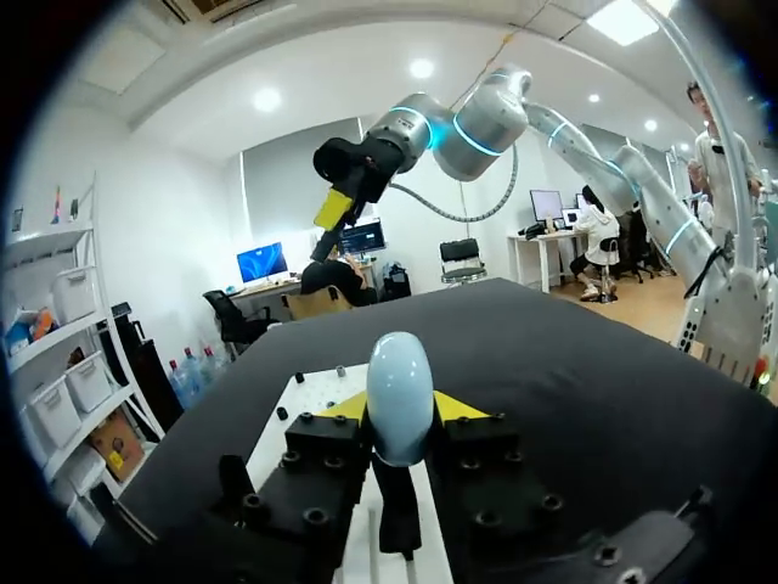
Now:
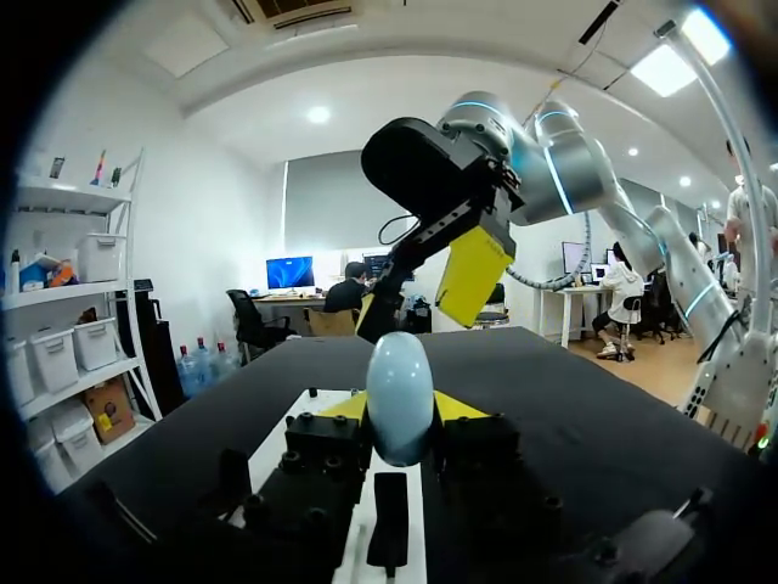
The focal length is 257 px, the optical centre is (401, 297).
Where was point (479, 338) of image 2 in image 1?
[460, 296]
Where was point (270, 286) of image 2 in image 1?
[244, 280]
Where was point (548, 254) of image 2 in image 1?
[517, 204]
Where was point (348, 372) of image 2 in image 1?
[332, 352]
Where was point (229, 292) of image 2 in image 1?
[205, 295]
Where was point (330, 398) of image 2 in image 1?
[316, 381]
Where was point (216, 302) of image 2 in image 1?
[196, 308]
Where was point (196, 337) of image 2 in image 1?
[182, 348]
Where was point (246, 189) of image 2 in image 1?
[204, 188]
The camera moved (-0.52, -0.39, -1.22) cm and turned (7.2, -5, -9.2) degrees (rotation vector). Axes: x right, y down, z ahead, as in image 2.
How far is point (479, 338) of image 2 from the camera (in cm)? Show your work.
Match in image 1: (460, 296)
Lens distortion: small
Without the rotation = (460, 296) rotated by (-7.2, 5, 9.2) degrees = (482, 340)
Shift in x = 482 - 479 = 3 px, too small to triangulate
Depth by eye ≈ 60.1 cm
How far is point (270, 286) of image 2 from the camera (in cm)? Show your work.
Match in image 1: (244, 280)
Lens distortion: too large to triangulate
Depth by eye ≈ 253.7 cm
